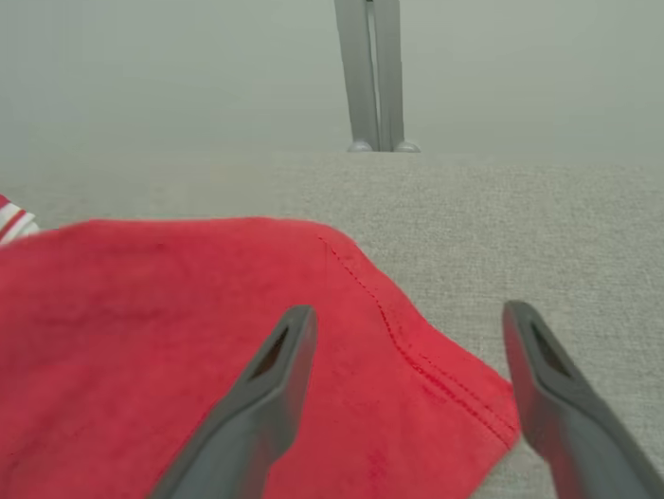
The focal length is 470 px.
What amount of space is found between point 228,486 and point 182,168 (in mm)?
337

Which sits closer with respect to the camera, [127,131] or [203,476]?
[203,476]

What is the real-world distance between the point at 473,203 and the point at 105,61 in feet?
2.091

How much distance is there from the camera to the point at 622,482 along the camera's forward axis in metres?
0.059

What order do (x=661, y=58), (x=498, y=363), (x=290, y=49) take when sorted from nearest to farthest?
(x=498, y=363) < (x=661, y=58) < (x=290, y=49)

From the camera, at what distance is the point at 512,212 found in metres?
0.273

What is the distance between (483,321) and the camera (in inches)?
8.00

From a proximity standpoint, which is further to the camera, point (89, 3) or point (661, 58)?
point (89, 3)

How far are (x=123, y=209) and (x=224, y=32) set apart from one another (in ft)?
1.326

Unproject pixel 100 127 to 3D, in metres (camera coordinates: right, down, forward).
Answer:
(-0.360, -0.189, 0.790)

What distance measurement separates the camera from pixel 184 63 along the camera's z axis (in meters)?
0.684

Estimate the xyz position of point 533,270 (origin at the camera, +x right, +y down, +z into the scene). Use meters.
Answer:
(0.101, 0.011, 0.226)

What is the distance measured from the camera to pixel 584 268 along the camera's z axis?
0.223 meters

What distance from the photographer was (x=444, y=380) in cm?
17.4

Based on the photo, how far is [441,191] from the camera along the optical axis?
304mm

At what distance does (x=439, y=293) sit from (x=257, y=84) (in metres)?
0.536

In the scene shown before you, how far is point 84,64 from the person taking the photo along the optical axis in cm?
72.8

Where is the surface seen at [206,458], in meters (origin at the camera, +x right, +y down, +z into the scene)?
(-0.019, 0.031, 0.071)

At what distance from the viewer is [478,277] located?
0.227m

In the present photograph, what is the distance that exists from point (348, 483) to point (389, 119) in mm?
569

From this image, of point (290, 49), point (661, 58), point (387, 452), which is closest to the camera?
point (387, 452)

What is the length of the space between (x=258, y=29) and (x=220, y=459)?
64.1 centimetres

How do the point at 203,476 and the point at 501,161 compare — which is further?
the point at 501,161
